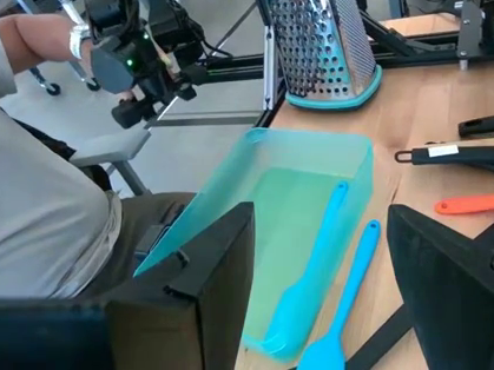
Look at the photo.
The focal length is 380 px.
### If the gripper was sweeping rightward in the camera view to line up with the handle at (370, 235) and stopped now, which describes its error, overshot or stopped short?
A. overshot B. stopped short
B. stopped short

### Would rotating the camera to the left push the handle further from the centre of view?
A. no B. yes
B. yes

